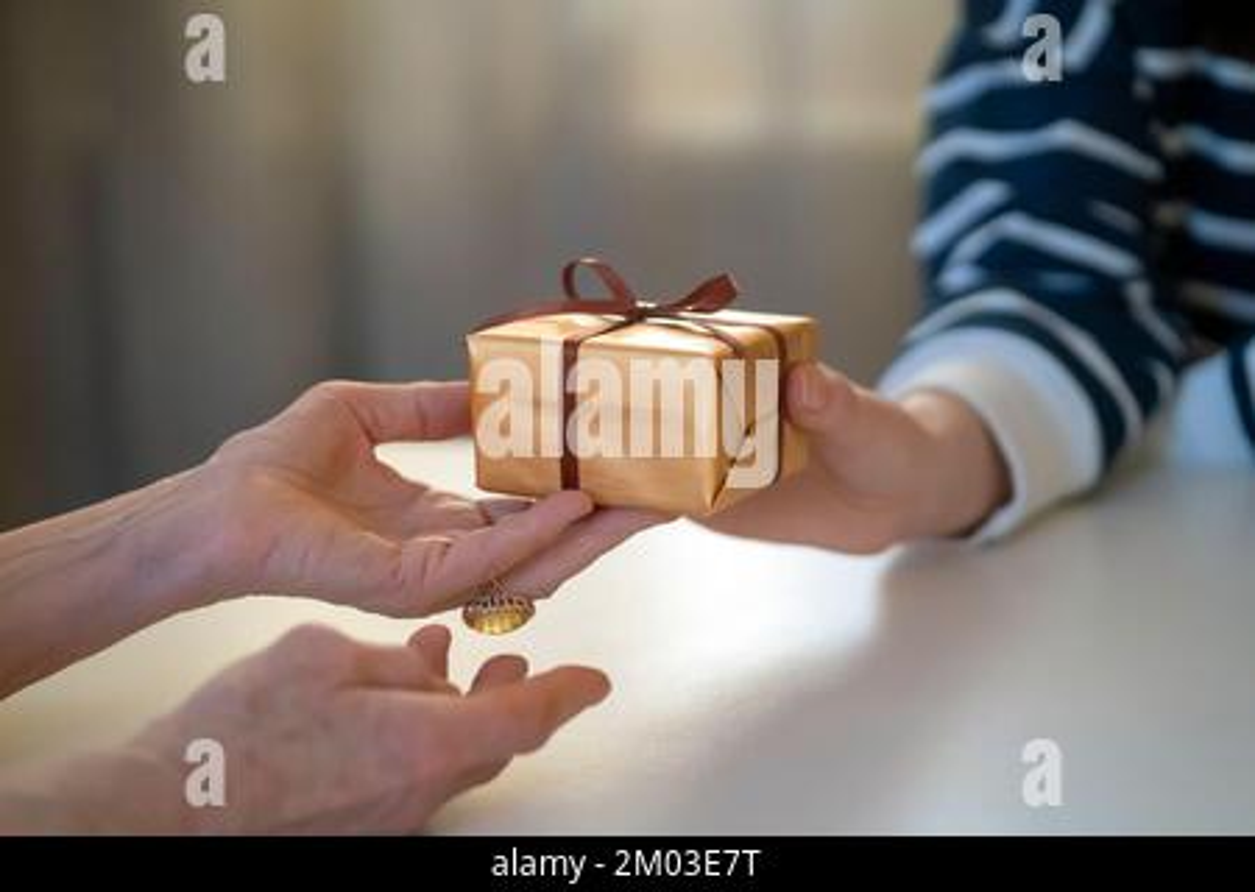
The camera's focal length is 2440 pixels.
* **the white cuff seen at column 1010, row 413 grasp width:** 74mm
* **the gift box grasp width:** 85mm
* **farther one between the white cuff seen at column 1010, row 413 and the gift box:** the white cuff
